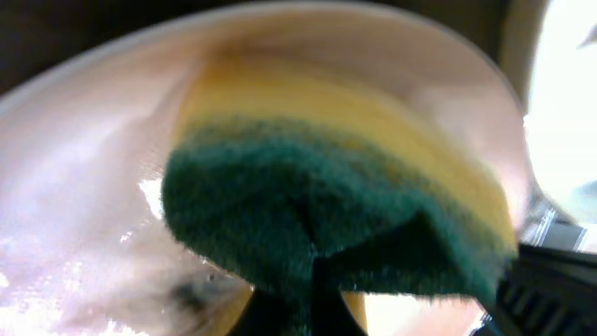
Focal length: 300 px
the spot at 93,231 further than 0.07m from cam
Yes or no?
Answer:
yes
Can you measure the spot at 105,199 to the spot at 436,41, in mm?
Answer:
about 113mm
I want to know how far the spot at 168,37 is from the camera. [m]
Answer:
about 0.074m
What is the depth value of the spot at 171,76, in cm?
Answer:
about 7.7cm
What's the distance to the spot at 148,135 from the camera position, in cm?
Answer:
about 8.0cm
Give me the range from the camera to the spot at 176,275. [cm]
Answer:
about 10.5cm
